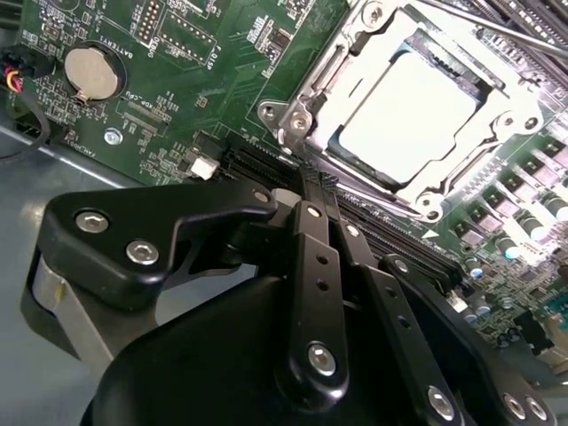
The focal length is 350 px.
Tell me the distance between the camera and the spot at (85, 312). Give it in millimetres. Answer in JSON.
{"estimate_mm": 66}
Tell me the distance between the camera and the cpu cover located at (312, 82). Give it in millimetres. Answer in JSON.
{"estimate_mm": 134}
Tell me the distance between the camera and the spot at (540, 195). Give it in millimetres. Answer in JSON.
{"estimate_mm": 164}
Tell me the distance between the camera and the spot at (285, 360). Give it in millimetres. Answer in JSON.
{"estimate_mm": 61}
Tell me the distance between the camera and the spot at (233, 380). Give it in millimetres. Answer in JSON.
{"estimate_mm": 60}
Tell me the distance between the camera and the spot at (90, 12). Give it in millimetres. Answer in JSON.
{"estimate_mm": 128}
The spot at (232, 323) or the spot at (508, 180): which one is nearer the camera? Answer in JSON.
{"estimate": "spot at (232, 323)"}
